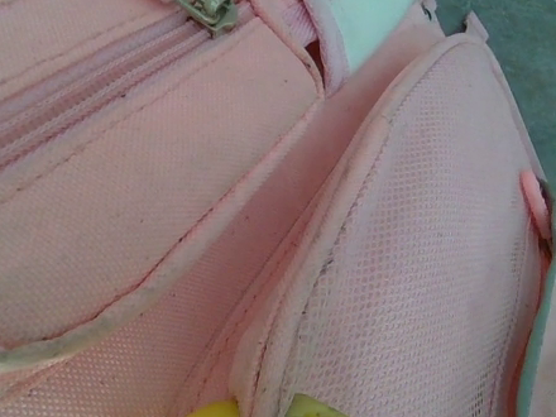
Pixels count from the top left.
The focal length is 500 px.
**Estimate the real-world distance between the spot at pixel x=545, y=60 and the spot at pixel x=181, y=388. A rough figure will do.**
The 3D distance between the spot at pixel x=545, y=60 and the spot at pixel x=181, y=388 comes to 489 mm.

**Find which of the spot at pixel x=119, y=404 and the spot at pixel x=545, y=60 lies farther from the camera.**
Comparing the spot at pixel x=545, y=60 and the spot at pixel x=119, y=404, the more distant object is the spot at pixel x=545, y=60.

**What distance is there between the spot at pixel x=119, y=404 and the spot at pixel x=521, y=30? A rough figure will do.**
A straight line from the spot at pixel x=119, y=404 to the spot at pixel x=521, y=30 would be 479 mm long.

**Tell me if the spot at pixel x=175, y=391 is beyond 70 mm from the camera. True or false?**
True.

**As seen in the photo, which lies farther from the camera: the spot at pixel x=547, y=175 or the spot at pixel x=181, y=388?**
From the camera's viewpoint, the farther of the spot at pixel x=547, y=175 and the spot at pixel x=181, y=388 is the spot at pixel x=547, y=175.

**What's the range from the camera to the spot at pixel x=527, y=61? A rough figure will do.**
Looking through the camera, the spot at pixel x=527, y=61 is about 456 mm away.

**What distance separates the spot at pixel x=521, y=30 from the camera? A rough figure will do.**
Measured from the camera, the spot at pixel x=521, y=30 is 460 mm away.

